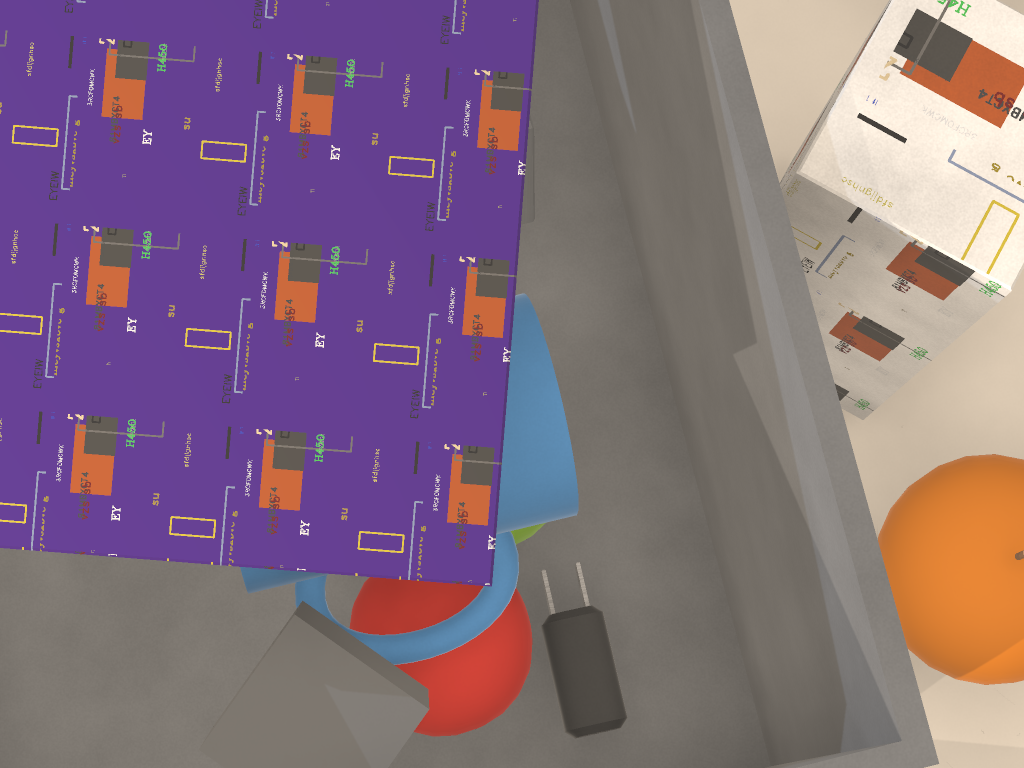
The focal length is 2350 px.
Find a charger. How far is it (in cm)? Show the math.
Pixel: (582, 666)
Endpoints: (548, 656), (609, 642)
Size in pixels = sqrt((609 - 548)**2 + (656 - 642)**2) = 63 px
Physical size ~ 2.2 cm
Distance = focal length * physical size / size in pixels = 2350 * 2.2 / 63 = 82.1 cm
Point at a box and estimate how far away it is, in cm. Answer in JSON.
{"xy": [913, 191], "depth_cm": 67.6}
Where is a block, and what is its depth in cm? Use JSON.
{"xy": [318, 704], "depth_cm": 70.7}
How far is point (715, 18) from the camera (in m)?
0.67
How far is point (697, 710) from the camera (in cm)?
85.3
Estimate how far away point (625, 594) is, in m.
0.86
